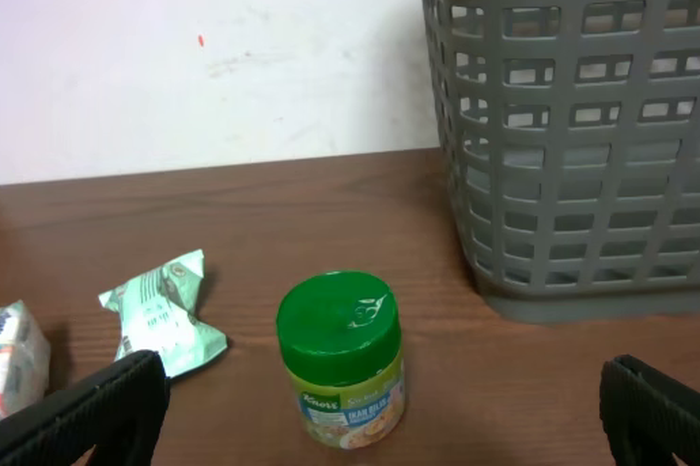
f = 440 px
the green packet left or right of hand - Left.
jaw tips to the green packet forward along the gripper's pointing direction - 7.1 in.
the green-lidded jar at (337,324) left or right of hand - Left.
